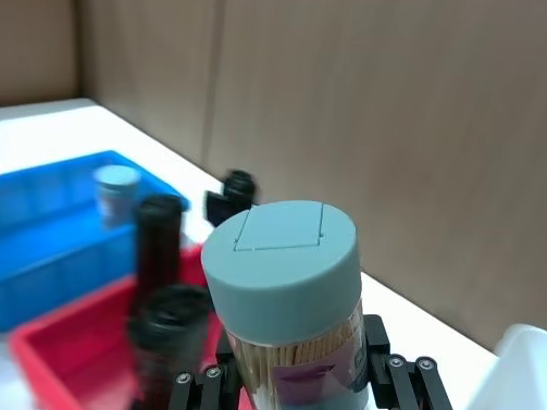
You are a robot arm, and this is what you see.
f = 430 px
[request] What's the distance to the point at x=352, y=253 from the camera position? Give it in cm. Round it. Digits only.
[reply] 12
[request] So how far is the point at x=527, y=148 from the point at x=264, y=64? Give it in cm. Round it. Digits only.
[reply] 35
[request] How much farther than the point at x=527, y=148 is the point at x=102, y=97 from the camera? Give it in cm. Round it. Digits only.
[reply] 48
